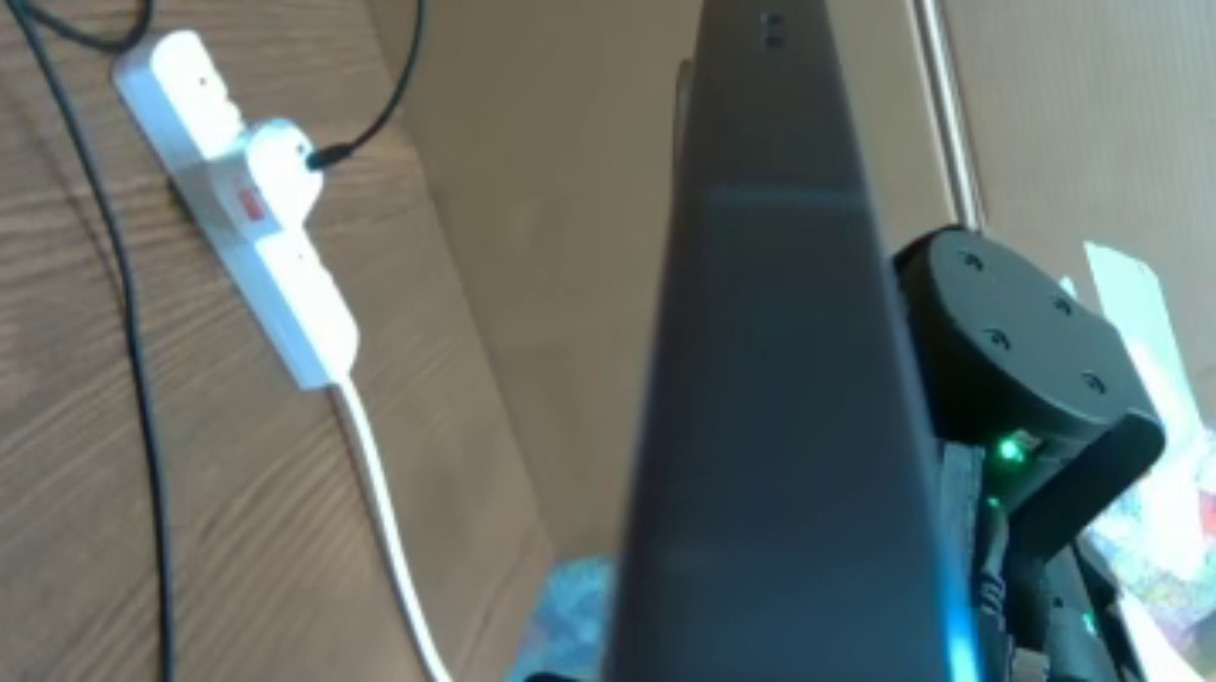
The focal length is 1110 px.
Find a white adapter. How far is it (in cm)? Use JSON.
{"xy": [239, 164], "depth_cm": 55.7}
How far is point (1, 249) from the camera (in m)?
0.440
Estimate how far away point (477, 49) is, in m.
0.914
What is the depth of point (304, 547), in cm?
60.9
